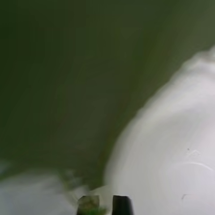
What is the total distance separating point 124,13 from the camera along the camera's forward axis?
15.3cm

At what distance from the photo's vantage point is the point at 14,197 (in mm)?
107

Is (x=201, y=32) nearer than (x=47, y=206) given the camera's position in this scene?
No

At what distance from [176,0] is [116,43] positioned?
0.082m

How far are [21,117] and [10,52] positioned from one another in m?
0.046

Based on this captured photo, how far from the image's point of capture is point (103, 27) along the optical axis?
0.146 m

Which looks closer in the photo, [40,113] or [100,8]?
[40,113]

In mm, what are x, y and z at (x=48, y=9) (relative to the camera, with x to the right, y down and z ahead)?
(-45, -74, 133)

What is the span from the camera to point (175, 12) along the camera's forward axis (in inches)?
6.73

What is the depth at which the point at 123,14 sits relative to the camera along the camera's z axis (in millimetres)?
153

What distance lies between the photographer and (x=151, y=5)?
0.163 meters

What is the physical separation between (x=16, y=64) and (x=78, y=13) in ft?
0.205

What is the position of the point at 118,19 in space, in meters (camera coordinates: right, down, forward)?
(0.010, -0.075, 0.151)

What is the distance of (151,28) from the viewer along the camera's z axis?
161mm

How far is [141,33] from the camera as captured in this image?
0.157m

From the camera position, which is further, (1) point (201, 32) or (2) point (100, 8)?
(1) point (201, 32)

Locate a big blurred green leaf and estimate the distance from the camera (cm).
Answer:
(80, 69), 13.7 cm

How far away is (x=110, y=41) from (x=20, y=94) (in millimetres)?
81
